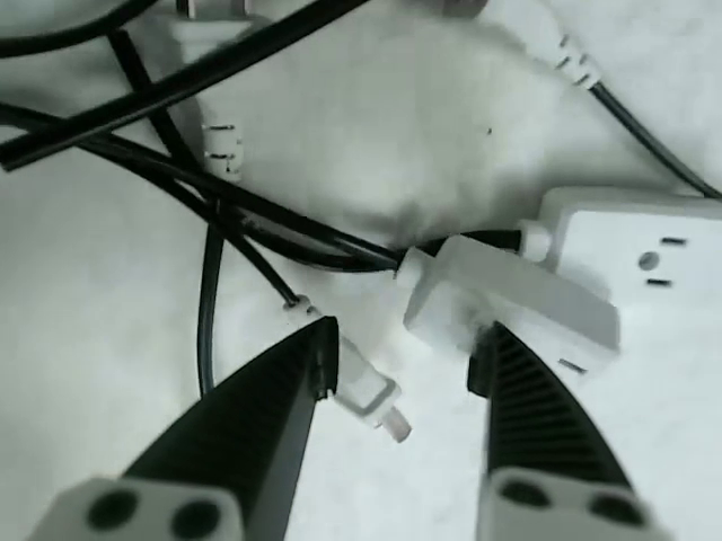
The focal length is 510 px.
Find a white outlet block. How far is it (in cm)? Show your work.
Location: (637, 247)
Endpoints: (622, 189), (622, 307)
Apparent size = 307 - 189 = 118 px
Physical size ≈ 3.2 cm
Distance = focal length · physical size / apparent size = 510 · 3.2 / 118 = 13.8 cm
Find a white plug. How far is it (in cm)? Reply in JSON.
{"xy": [367, 393], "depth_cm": 14.1}
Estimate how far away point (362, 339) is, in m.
0.155
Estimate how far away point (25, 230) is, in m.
0.132
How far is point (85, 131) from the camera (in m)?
0.102
